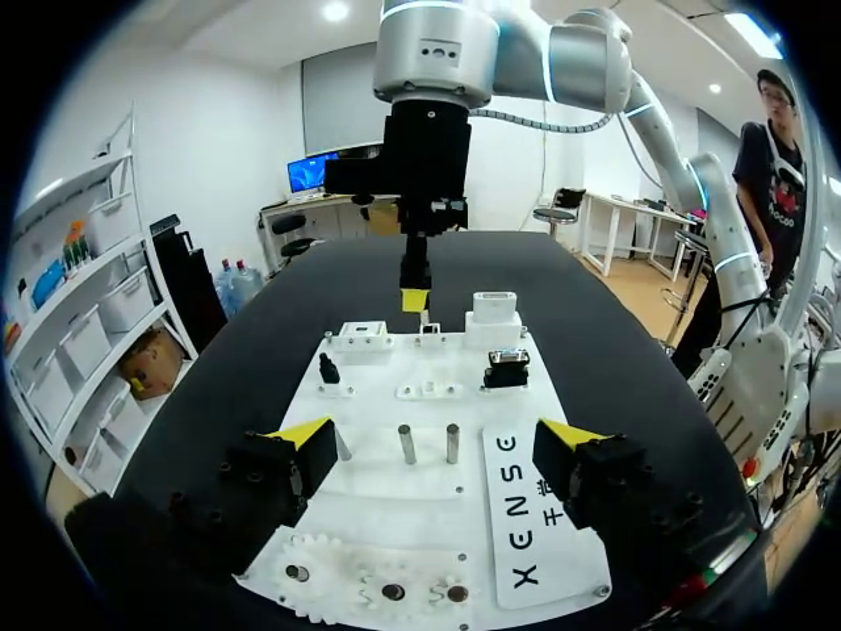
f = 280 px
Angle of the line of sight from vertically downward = 59 deg
